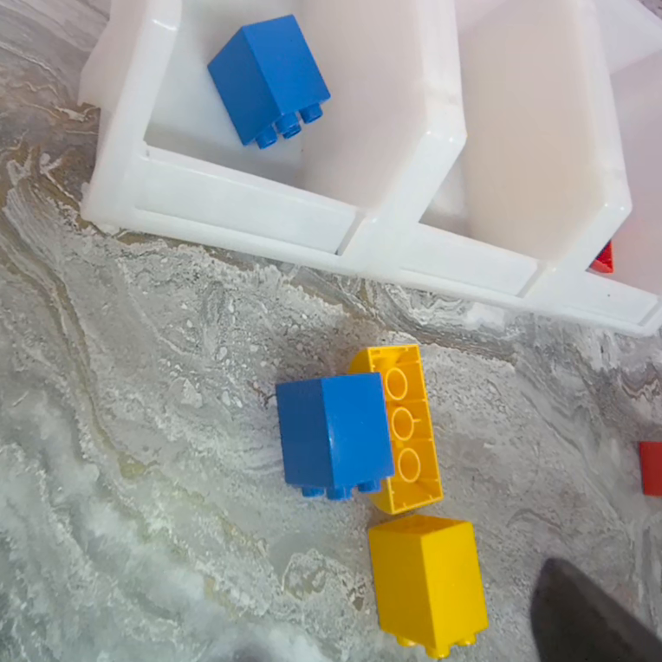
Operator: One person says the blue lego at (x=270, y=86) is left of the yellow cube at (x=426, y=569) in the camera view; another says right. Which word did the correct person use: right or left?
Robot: left
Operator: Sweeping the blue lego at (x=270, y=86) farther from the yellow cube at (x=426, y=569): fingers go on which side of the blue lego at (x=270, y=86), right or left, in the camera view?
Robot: right
